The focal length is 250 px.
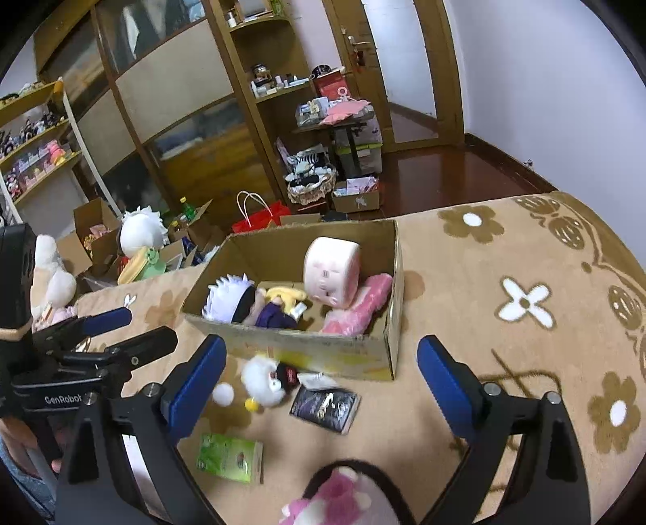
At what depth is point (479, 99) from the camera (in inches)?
50.54

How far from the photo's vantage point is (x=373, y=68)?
1.322 metres

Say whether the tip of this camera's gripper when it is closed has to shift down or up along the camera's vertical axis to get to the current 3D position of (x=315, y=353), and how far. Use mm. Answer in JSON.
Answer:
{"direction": "down", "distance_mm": 43}

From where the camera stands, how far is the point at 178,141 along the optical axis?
1.156m

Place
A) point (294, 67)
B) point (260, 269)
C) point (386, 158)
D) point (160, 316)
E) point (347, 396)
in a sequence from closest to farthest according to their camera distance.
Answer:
point (347, 396)
point (260, 269)
point (160, 316)
point (294, 67)
point (386, 158)

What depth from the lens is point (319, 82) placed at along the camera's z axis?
4.189ft

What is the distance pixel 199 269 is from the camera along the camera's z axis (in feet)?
1.676

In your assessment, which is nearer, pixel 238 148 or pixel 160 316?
pixel 160 316

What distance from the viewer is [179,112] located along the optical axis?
0.957 metres

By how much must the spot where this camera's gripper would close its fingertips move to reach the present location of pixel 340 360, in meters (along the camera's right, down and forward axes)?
(0.017, 0.051, 0.095)

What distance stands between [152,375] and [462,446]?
0.465 meters

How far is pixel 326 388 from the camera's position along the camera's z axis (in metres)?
0.245

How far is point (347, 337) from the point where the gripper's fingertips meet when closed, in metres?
0.058

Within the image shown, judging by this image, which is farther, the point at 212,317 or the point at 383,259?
the point at 383,259

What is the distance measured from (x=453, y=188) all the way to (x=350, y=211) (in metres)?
0.673

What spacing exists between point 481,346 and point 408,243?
0.668ft

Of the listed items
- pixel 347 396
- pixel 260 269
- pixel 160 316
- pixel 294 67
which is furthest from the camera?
pixel 294 67

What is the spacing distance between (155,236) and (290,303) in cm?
90.5

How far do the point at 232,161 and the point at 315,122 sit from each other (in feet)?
1.759

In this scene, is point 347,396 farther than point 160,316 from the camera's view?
No

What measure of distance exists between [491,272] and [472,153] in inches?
73.36

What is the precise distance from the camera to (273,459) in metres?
0.214

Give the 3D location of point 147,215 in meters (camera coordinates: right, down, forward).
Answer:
(-0.749, -0.227, 0.860)

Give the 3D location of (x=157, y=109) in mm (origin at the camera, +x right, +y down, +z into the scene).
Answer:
(-884, -852, 912)

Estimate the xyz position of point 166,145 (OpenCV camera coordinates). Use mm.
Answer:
(-931, -732, 1149)

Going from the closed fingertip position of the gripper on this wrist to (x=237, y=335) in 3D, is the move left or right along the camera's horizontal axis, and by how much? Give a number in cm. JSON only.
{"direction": "left", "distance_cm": 9.0}

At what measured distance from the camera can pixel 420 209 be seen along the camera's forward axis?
1223 millimetres
